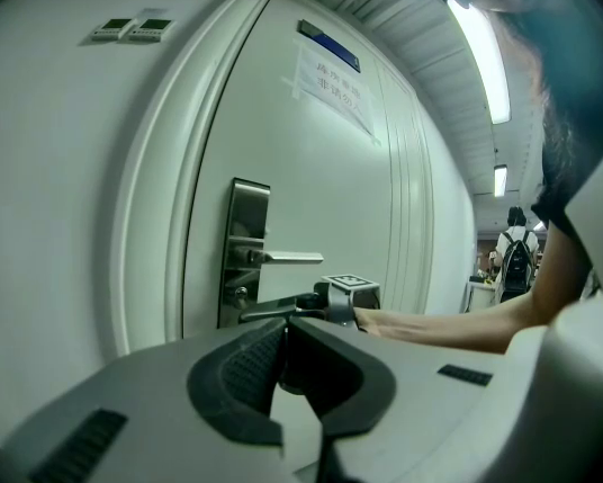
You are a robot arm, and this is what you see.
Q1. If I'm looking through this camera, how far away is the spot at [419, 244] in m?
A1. approximately 0.643 m

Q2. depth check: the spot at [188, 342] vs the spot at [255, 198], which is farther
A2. the spot at [255, 198]

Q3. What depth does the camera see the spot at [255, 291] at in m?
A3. approximately 0.283 m

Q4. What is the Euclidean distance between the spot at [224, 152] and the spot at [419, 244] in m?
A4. approximately 0.753 m

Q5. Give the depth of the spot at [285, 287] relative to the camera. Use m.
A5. approximately 0.329 m

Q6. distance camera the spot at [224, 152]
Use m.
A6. approximately 0.253 m

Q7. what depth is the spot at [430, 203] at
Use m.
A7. approximately 0.707 m

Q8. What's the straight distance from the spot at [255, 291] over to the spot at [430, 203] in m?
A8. approximately 0.857 m

